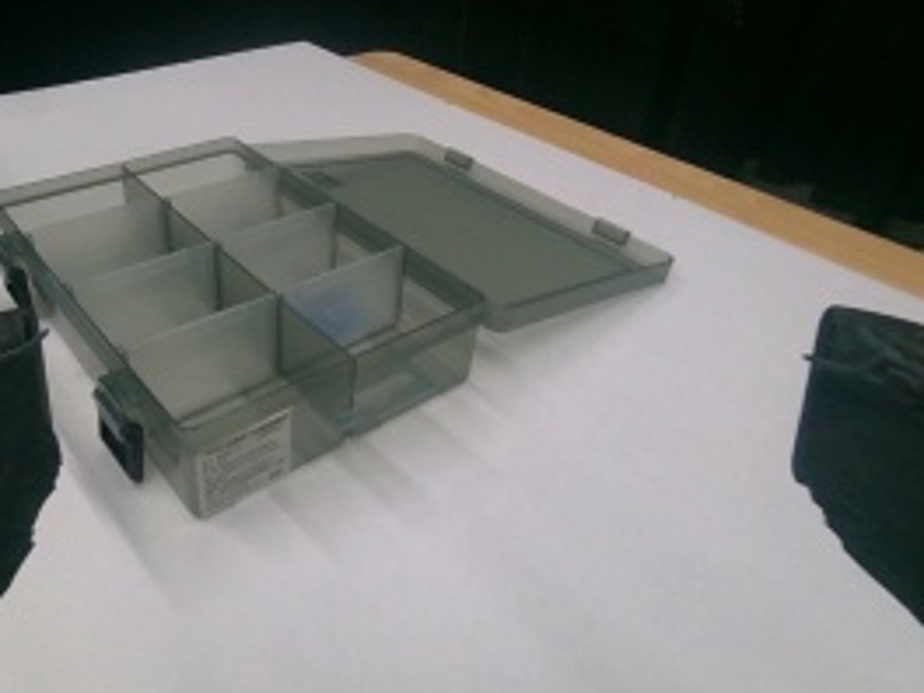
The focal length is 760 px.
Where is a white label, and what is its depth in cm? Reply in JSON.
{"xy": [243, 467], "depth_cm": 24.8}
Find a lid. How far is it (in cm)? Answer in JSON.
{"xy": [547, 257], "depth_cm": 39.2}
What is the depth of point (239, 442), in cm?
24.0
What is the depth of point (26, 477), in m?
0.080
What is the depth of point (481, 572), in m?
0.237
